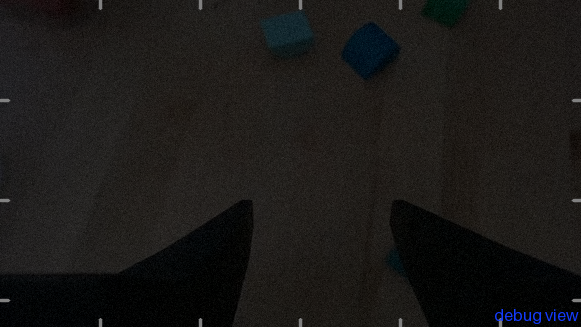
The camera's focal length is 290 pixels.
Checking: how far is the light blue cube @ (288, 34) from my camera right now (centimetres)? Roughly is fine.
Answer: 22 centimeters
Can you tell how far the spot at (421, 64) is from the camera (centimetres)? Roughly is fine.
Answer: 23 centimeters
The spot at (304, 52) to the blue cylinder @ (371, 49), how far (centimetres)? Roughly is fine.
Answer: 5 centimeters
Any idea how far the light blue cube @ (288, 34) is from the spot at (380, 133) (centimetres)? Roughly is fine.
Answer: 10 centimeters
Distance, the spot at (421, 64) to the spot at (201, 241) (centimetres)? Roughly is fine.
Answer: 23 centimeters
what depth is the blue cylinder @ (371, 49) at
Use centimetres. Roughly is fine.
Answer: 22 centimeters
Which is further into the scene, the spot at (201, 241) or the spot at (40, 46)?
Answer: The spot at (40, 46)
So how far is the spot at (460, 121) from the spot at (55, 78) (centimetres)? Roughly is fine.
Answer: 32 centimeters
